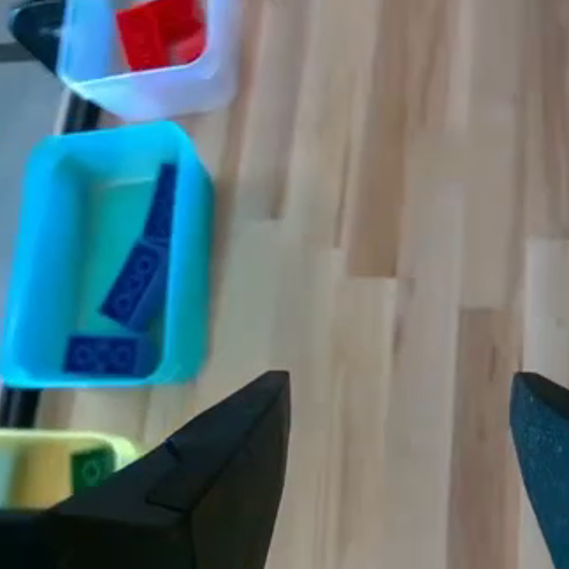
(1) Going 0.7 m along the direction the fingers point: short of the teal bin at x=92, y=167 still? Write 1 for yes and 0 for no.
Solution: 0
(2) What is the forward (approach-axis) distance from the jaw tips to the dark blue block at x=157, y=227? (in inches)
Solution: 12.8 in
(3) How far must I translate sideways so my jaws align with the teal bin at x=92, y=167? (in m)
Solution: Left by 0.226 m
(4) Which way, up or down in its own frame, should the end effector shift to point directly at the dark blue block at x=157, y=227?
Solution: Down
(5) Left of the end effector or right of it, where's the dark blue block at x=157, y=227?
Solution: Left
